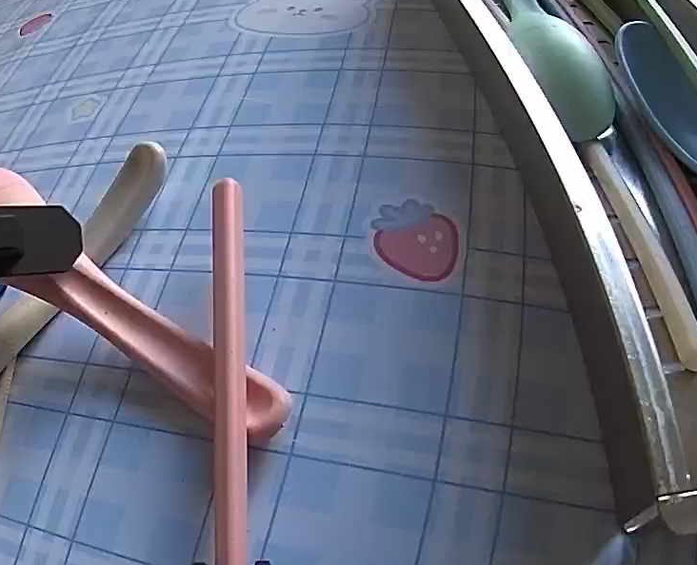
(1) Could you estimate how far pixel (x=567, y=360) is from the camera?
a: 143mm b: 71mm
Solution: a
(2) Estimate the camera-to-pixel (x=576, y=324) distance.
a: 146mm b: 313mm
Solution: a
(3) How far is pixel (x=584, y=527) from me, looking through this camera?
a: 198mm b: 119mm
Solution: b
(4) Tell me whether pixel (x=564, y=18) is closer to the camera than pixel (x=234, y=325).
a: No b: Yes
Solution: a
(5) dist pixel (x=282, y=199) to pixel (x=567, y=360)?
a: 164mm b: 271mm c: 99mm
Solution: c
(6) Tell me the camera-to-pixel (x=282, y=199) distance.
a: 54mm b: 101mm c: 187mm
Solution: c
